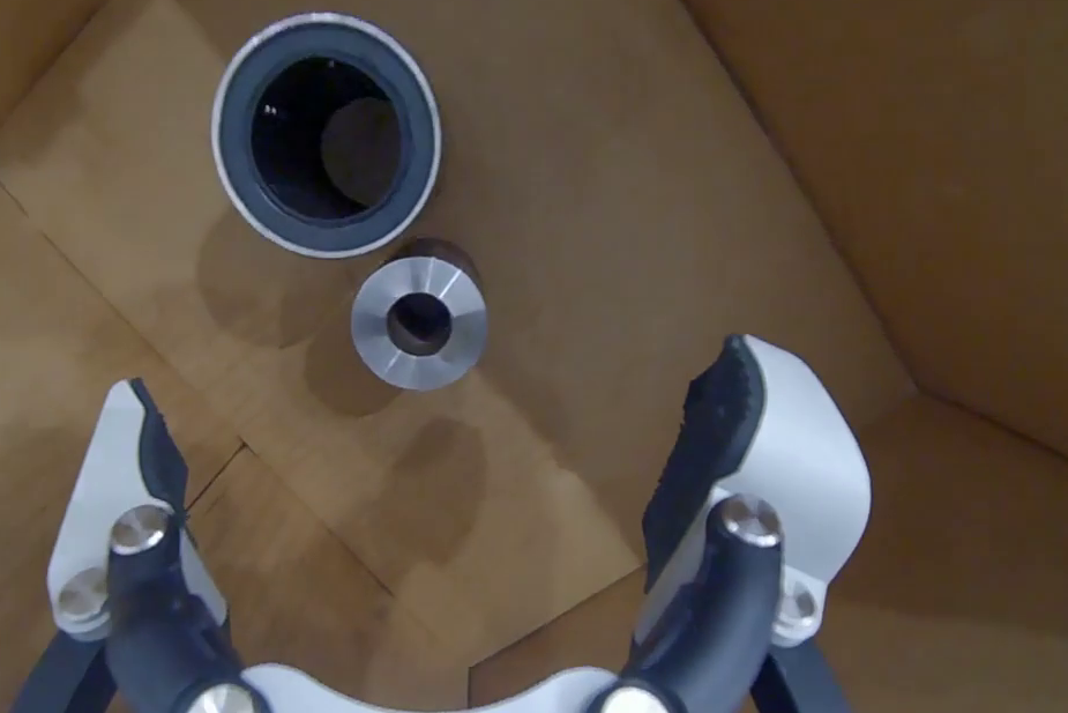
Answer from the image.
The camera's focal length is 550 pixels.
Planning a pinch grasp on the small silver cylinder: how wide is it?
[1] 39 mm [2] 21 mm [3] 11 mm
1
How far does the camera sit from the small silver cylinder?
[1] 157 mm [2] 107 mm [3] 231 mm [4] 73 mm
1
